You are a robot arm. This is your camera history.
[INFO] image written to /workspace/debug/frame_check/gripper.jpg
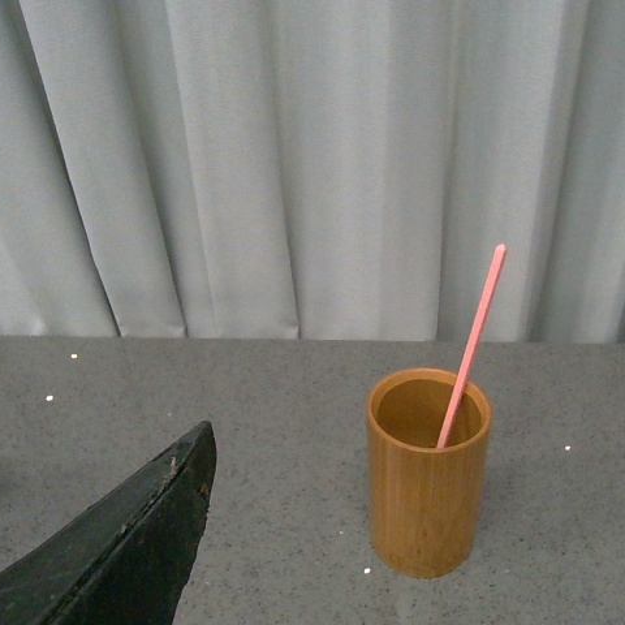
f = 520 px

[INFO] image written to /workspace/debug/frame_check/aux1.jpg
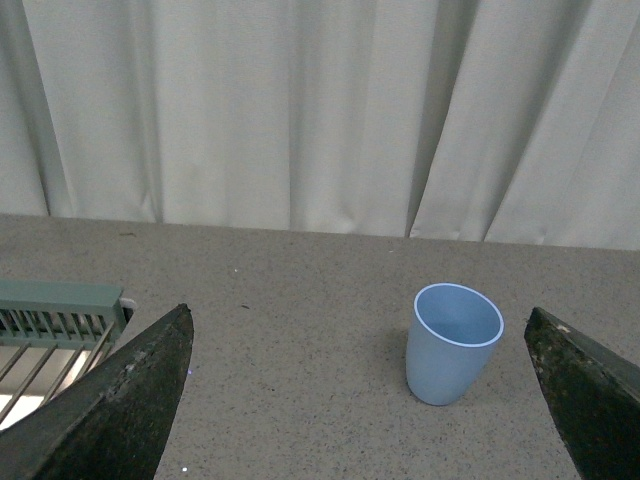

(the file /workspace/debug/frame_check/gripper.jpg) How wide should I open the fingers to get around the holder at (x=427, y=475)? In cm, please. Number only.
7.4
